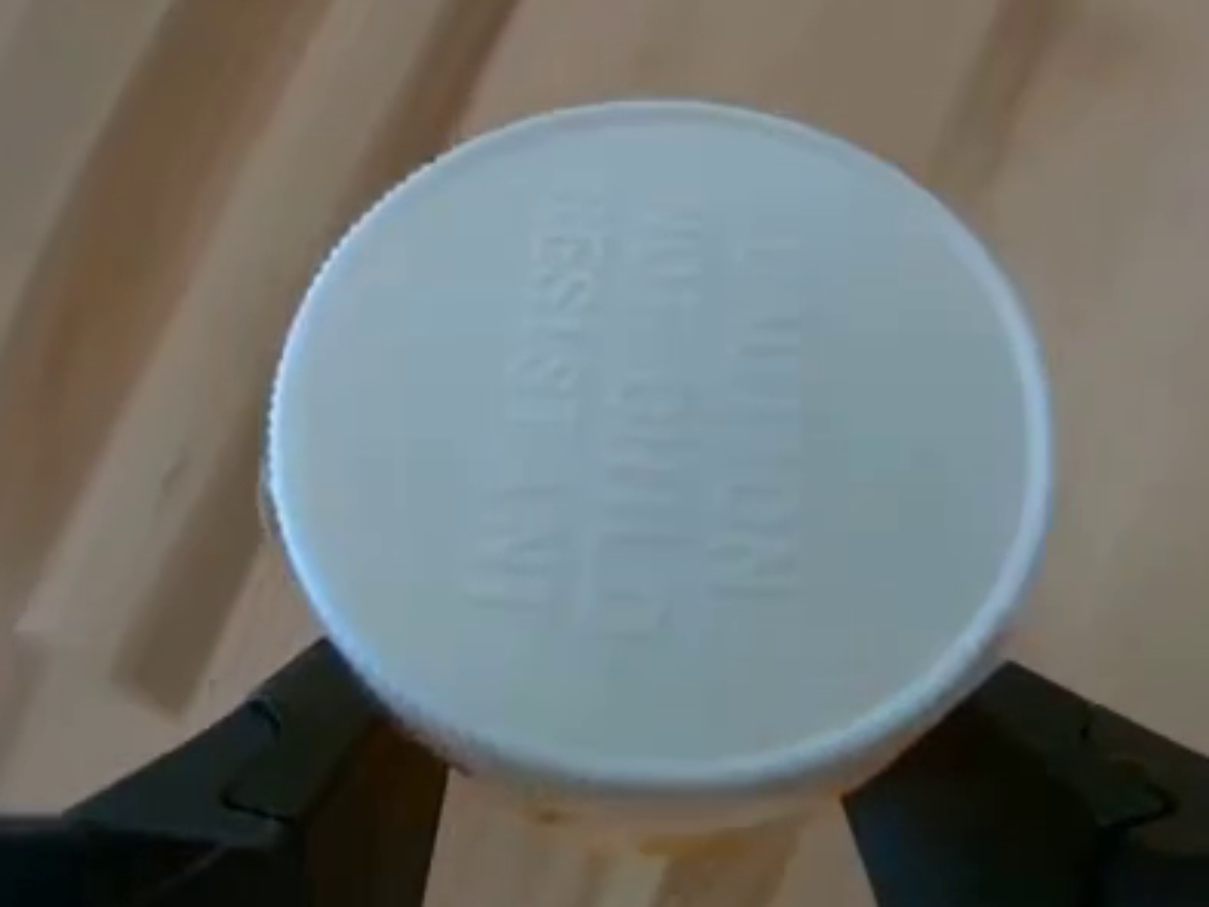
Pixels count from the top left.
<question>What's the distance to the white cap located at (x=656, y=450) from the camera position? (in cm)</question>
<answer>roughly 6.3 centimetres</answer>
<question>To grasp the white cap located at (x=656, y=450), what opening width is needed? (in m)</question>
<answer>roughly 0.049 metres</answer>
